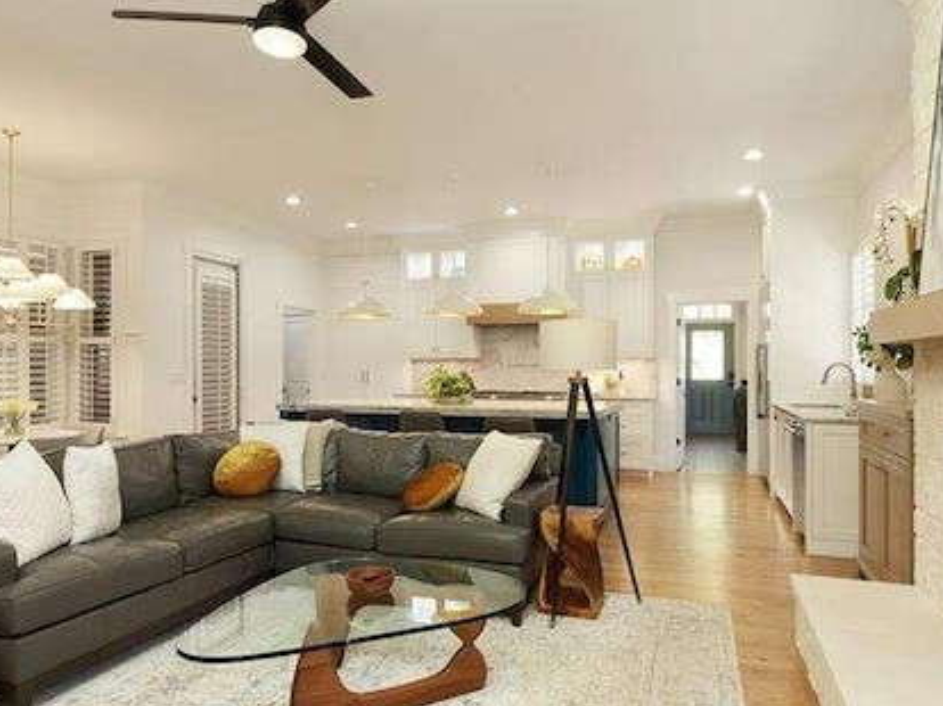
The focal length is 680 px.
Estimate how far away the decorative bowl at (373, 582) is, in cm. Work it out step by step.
Edges: (345, 578), (394, 578)
Actual span ≈ 18.9 cm
Span in the image = 394 - 345 = 49 px
Distance from the camera = focal length * actual span / span in the image = 680 * 18.9 / 49 = 262.3 cm
